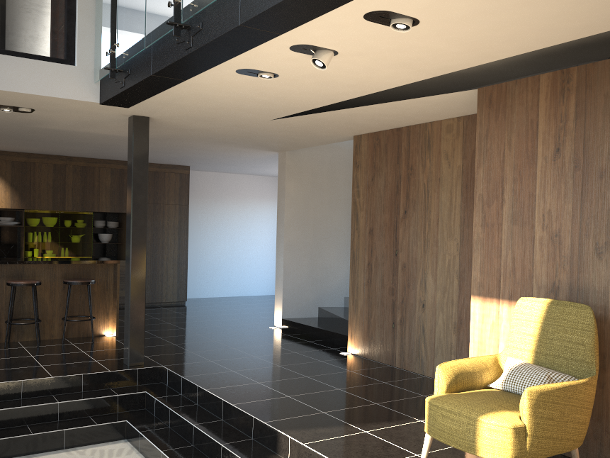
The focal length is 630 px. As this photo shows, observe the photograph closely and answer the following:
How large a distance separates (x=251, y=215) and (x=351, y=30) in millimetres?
10471

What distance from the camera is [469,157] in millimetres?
6191

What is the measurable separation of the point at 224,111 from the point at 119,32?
1346mm

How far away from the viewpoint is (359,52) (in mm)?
4159

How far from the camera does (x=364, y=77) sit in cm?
482

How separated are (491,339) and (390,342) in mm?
2334

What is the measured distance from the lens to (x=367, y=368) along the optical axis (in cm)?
693

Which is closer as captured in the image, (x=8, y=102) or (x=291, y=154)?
(x=8, y=102)

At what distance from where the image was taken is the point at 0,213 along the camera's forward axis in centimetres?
1121

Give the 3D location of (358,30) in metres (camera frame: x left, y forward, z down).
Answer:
(-0.31, 3.69, -1.16)

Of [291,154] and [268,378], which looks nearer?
[268,378]

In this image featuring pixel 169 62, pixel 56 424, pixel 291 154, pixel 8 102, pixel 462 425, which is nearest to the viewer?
pixel 462 425

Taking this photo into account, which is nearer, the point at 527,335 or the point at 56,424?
the point at 527,335

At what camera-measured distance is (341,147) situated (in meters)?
9.85

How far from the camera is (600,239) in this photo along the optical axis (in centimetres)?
414

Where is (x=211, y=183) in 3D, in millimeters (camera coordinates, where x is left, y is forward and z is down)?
(2002, 13499, -962)

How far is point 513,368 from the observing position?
4.08 meters

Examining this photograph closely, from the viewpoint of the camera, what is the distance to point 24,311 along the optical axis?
8.03 metres

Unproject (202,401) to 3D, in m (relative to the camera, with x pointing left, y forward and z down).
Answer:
(0.96, 5.89, 1.62)

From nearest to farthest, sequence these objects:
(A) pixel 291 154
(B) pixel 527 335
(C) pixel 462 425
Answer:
(C) pixel 462 425
(B) pixel 527 335
(A) pixel 291 154

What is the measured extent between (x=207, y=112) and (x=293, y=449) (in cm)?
353

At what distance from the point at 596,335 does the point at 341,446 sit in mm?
1858

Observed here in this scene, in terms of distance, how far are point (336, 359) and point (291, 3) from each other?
4926 mm
